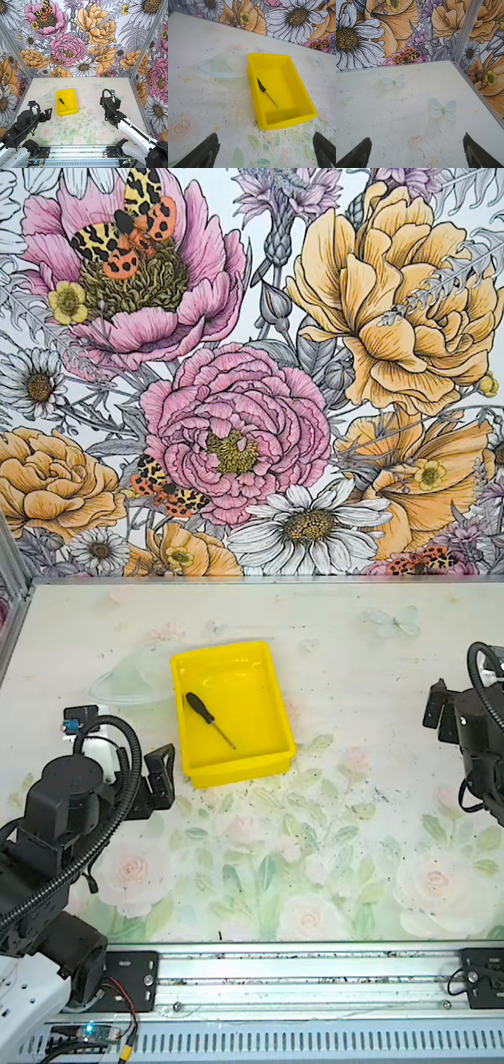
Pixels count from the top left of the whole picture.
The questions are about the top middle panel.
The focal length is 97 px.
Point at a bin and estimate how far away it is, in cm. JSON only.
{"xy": [288, 122], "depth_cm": 25.3}
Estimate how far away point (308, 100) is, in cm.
31.8
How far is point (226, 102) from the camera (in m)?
0.304
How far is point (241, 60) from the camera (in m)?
0.414
